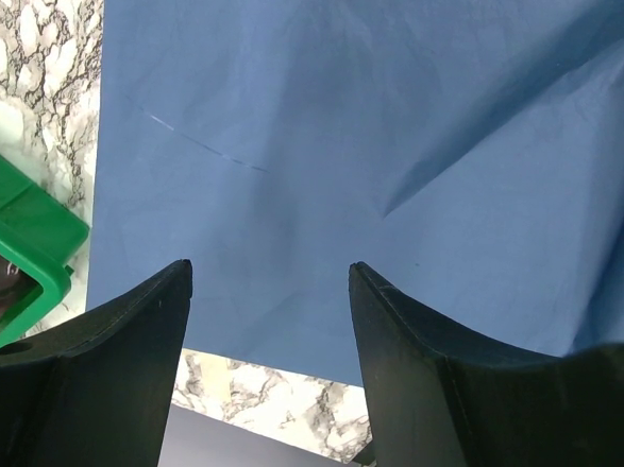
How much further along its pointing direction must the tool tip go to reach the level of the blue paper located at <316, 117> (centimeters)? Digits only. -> 10.6
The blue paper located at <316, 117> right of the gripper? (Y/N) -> Y
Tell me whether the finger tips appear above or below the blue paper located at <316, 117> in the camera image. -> below
